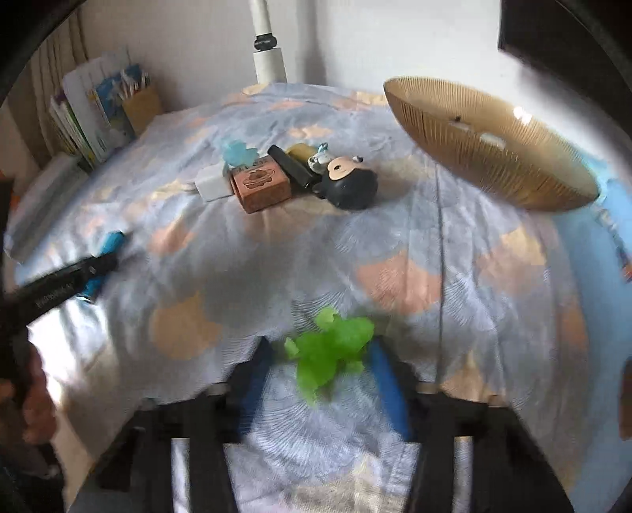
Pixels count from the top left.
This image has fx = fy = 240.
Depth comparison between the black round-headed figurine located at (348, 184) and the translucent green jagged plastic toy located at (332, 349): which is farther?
the black round-headed figurine

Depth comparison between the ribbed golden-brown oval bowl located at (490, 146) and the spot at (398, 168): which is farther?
the spot at (398, 168)

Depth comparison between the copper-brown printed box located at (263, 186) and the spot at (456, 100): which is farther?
the spot at (456, 100)

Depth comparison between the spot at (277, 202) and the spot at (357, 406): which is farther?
the spot at (277, 202)

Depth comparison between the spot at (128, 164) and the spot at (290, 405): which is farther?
the spot at (128, 164)

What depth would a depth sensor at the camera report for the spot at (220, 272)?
15.7 centimeters

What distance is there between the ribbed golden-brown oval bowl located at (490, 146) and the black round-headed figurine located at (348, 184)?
10.1 centimeters

